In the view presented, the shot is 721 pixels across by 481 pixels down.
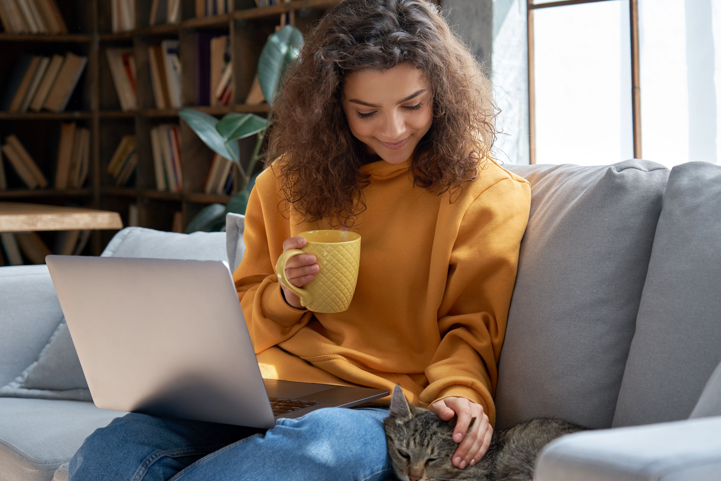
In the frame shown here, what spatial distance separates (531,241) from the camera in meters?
1.47

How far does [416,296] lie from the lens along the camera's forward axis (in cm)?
152

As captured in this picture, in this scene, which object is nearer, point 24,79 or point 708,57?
point 708,57

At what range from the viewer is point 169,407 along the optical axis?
121 centimetres

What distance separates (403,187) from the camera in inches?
62.3

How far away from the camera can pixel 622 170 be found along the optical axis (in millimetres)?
1418

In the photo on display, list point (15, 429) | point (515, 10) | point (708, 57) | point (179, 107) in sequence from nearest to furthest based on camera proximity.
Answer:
point (15, 429) < point (708, 57) < point (515, 10) < point (179, 107)

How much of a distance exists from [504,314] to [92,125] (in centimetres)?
353

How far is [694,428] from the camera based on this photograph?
61cm

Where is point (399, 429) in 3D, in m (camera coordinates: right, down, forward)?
(0.06, 0.31, 1.26)

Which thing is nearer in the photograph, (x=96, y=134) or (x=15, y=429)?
(x=15, y=429)

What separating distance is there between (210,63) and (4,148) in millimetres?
1449

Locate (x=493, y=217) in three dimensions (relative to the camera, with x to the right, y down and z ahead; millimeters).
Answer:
(256, -44, 1478)

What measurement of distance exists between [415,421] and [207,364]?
39 centimetres

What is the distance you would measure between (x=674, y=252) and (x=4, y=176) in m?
3.97

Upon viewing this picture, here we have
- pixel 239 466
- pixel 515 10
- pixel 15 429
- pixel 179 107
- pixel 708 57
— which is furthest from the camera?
pixel 179 107

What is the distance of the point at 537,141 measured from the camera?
8.89 ft

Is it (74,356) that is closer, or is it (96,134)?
(74,356)

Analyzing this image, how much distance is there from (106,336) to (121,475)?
0.21m

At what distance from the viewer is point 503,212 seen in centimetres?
149

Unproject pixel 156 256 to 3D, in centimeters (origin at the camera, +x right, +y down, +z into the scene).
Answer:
(-56, 5, 211)

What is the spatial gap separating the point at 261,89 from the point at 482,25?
0.93 metres

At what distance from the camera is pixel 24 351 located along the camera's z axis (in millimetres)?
1997
